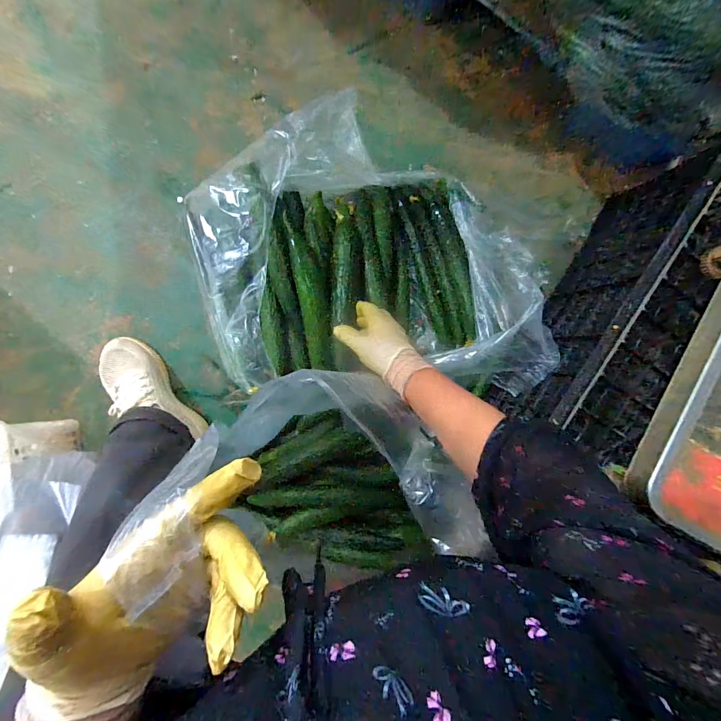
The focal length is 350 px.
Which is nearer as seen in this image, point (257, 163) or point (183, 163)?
point (257, 163)

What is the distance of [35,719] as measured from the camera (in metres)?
0.198

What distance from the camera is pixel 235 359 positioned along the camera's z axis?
1.695 ft

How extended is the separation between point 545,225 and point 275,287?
527 millimetres

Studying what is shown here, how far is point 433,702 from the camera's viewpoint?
0.161 meters

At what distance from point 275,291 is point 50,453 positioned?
0.447 meters

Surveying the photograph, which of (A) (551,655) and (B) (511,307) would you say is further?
(B) (511,307)

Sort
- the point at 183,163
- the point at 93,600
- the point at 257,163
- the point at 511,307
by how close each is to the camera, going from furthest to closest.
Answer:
1. the point at 183,163
2. the point at 511,307
3. the point at 257,163
4. the point at 93,600

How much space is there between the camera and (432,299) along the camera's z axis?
65.6 cm

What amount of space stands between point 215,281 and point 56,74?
56.4cm

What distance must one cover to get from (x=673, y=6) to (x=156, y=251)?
0.792m

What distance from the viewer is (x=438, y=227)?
62.1cm

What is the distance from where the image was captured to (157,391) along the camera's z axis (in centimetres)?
58.3

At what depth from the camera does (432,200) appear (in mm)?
612

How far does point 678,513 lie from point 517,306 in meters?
0.314

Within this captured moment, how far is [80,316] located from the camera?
64.9 centimetres

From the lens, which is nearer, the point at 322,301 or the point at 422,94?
the point at 322,301

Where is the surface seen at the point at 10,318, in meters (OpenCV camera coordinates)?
(-0.627, -0.075, 0.630)

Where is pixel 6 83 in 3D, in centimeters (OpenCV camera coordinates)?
(-65.8, -51.6, 65.3)

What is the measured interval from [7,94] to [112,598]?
36.99 inches

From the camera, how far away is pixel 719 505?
0.369 meters

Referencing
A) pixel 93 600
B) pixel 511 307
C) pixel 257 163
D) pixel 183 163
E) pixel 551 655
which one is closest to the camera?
pixel 93 600

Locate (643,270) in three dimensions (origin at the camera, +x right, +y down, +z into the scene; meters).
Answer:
(0.385, -0.122, 0.478)
